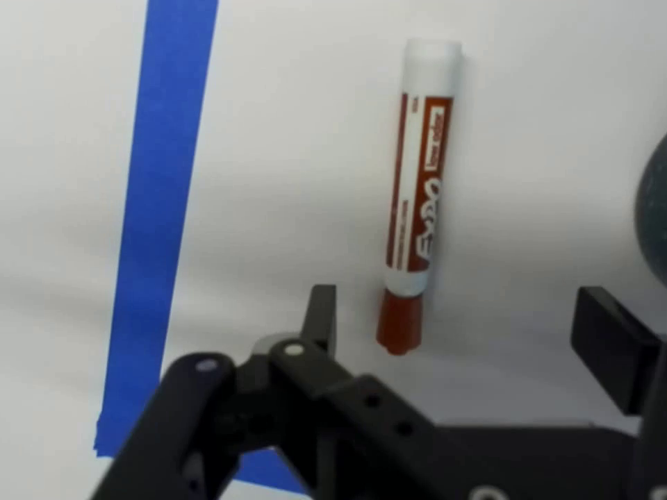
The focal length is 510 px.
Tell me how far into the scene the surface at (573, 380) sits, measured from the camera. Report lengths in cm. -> 22 cm.
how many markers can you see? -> there's one marker.
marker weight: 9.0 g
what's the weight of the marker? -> 9.0 g
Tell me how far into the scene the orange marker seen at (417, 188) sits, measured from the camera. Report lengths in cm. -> 18 cm.
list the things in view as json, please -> ["expo marker", "blue tape", "black gripper", "dark rounded object", "white surface"]
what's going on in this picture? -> a black robot gripper is hovering over a white surface with an expo marker lying between its fingers, some blue tape to the left and a dark rounded object at the right edge.
